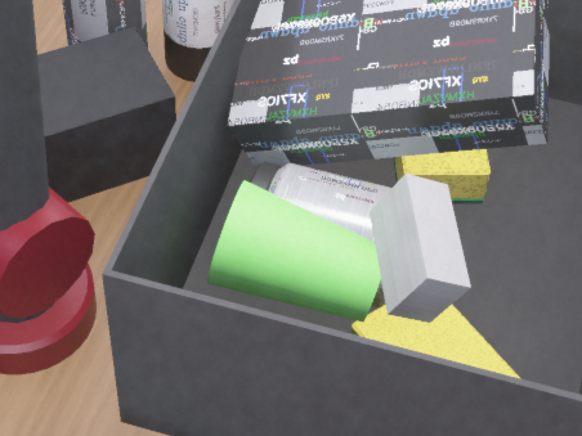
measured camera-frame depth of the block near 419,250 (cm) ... 76.2
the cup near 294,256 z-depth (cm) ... 79.4
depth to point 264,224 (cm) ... 79.5
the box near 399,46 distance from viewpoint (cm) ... 86.0
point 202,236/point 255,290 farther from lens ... point 202,236
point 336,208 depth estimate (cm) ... 85.6
